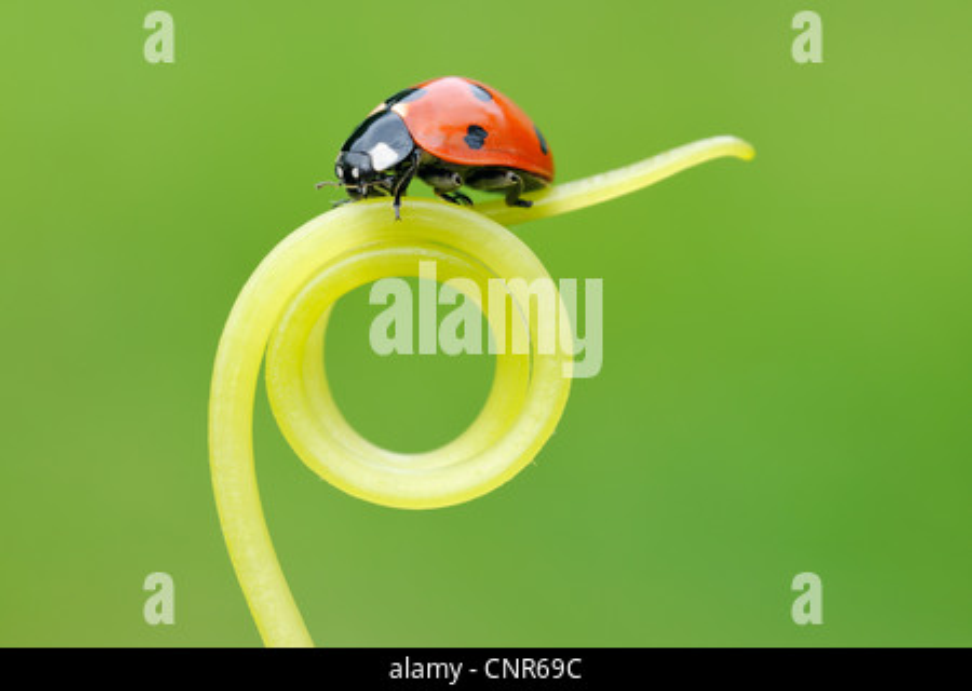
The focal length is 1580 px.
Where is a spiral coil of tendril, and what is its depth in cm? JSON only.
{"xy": [305, 387], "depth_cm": 5.1}
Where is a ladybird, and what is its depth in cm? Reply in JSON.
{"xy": [446, 145], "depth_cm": 5.5}
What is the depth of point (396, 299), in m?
0.061
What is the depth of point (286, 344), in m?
0.050
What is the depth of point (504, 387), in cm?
5.2
